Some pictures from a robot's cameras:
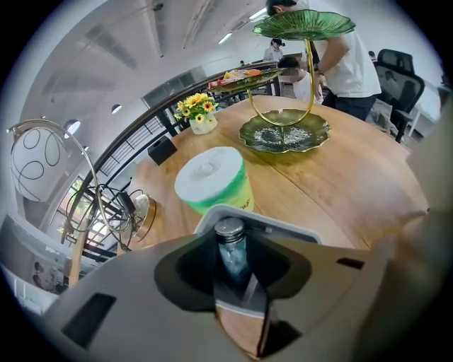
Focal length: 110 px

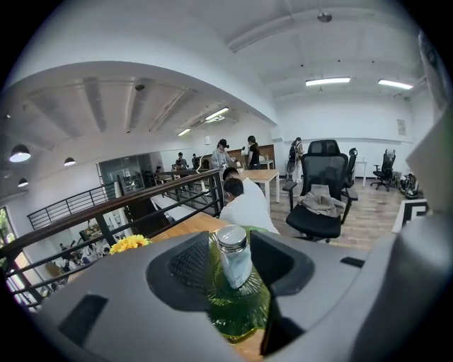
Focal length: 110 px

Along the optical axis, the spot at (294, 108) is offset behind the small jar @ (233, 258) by 116.3 inches.
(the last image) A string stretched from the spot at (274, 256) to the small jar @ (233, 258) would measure 2.2 inches.
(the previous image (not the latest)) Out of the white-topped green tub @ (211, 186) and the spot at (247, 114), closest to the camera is the white-topped green tub @ (211, 186).
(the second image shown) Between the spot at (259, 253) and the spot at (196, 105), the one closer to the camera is the spot at (259, 253).
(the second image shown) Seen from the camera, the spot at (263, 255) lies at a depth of 3.3 inches.
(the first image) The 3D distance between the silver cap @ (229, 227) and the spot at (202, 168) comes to 3.1 inches.
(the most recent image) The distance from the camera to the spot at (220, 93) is 54.5 inches.
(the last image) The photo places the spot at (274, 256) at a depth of 2.8 inches.
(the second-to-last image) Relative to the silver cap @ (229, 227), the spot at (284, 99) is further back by 14.7 inches.
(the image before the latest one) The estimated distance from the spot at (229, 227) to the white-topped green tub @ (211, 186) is 1.8 inches.
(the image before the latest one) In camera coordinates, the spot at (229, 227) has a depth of 4.1 inches.
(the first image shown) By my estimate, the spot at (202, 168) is 5.4 inches from the camera.
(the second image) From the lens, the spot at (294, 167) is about 136.2 inches away.
